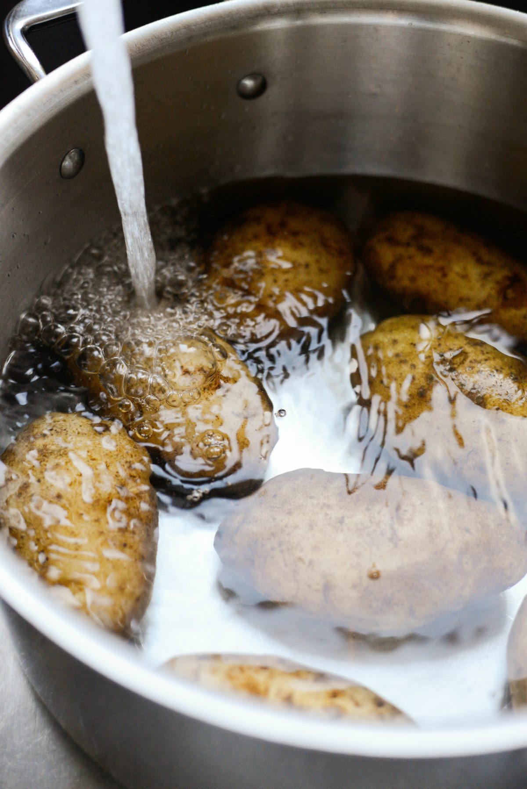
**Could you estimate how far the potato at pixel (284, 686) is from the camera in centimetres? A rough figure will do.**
The distance between the camera and the potato at pixel (284, 686) comes out to 35 cm.

